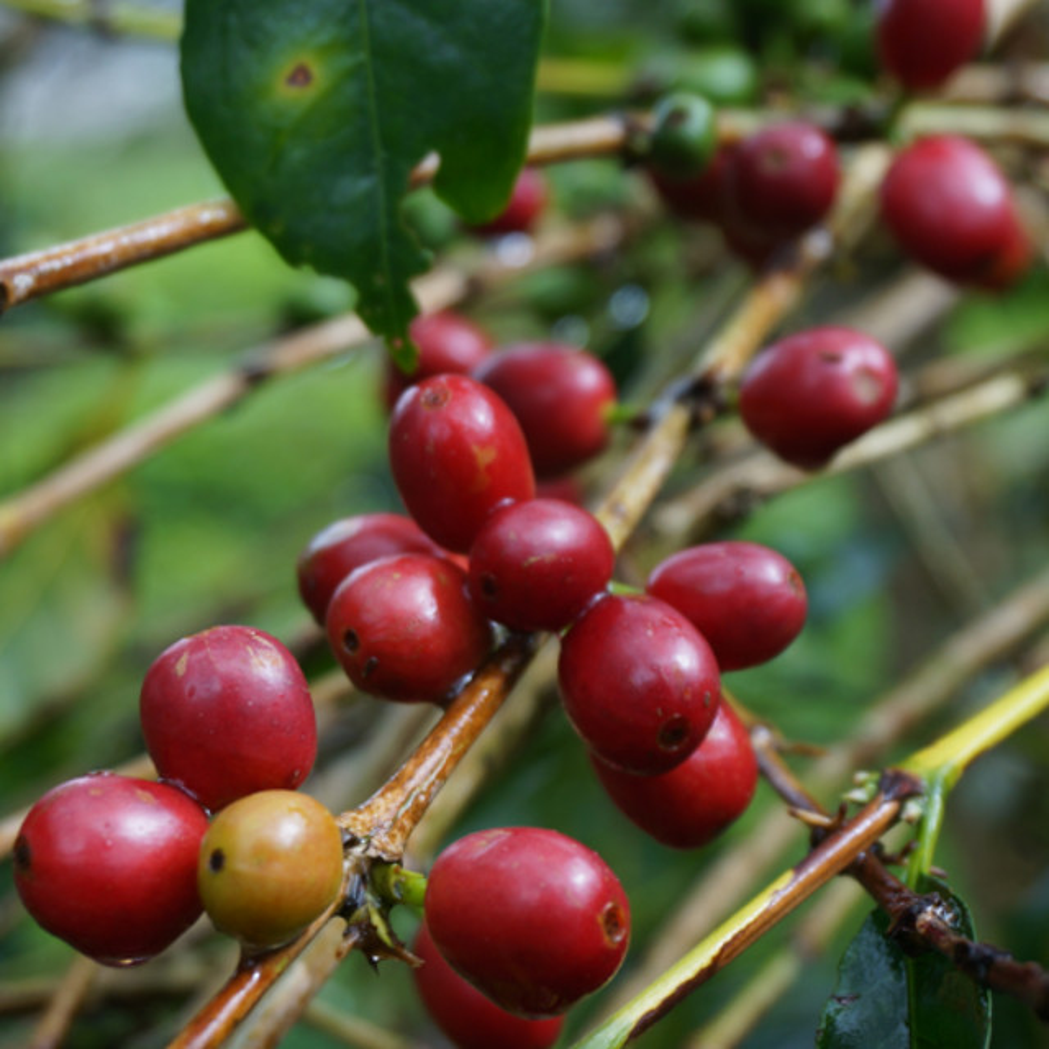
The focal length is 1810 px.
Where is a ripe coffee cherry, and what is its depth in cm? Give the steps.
Location: (528, 918)
Edge pixels: (433, 867), (618, 966)
Apparent size = sqrt((618 - 433)^2 + (966 - 867)^2) = 210 px
Real size ≈ 1.6 cm
Depth = focal length * real size / apparent size = 1810 * 1.6 / 210 = 13.8 cm
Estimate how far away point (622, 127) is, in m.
0.201
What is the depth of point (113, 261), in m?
0.160
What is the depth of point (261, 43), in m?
0.165
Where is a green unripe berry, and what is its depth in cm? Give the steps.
Location: (269, 867)
Edge pixels: (233, 935), (307, 795)
Apparent size = sqrt((307 - 233)^2 + (935 - 795)^2) = 158 px
Real size ≈ 1.1 cm
Depth = focal length * real size / apparent size = 1810 * 1.1 / 158 = 12.6 cm
